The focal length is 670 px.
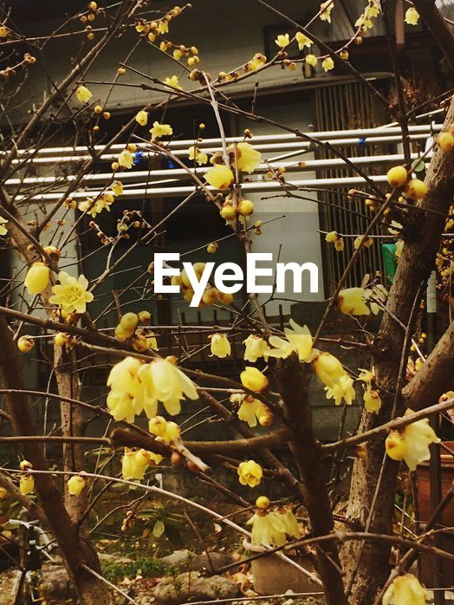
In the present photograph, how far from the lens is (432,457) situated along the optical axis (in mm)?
2977

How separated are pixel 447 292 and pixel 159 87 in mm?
2141

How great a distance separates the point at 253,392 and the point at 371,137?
237cm

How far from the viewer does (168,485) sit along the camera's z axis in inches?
207

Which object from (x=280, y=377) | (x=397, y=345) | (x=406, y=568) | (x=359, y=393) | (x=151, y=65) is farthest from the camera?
(x=151, y=65)

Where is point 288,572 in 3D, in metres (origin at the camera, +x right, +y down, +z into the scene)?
(0.36, 1.54, 3.91)

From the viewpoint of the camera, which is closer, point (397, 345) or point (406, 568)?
point (406, 568)

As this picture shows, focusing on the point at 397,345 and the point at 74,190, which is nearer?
the point at 397,345

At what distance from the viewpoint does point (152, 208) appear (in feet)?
18.3

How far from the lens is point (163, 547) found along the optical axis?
15.4 ft

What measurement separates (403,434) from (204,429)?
14.3 ft

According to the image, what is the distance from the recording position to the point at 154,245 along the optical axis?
518 centimetres

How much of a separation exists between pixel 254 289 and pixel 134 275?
4580 mm

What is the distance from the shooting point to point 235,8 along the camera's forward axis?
19.6ft

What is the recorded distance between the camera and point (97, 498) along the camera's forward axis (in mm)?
2146

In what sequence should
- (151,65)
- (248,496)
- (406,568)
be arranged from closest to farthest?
(406,568)
(248,496)
(151,65)

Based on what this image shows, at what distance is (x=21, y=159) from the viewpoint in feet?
10.4

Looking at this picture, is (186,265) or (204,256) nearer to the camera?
(186,265)

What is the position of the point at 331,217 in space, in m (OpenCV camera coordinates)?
(0.84, -0.69, 5.35)

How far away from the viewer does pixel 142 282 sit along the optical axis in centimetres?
575

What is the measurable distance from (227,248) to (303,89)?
156 centimetres

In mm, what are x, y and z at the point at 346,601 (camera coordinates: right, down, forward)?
(223, 555, 1273)

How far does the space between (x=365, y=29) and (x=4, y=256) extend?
4.82 meters
